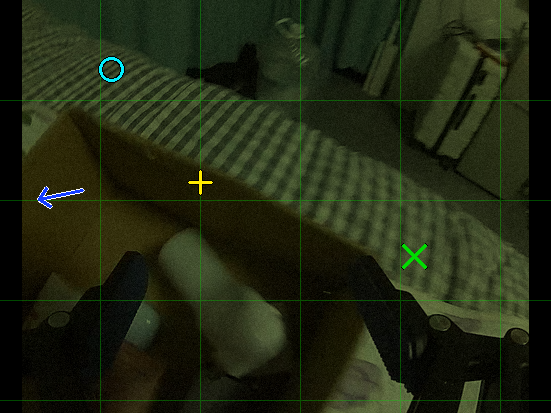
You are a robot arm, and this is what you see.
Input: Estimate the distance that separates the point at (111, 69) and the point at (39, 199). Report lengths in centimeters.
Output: 28.6
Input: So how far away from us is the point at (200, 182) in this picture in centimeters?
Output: 17.5
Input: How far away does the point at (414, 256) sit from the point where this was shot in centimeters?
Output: 27.3
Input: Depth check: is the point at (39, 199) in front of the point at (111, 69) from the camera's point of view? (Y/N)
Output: Y
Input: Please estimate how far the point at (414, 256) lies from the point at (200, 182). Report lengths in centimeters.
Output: 21.0
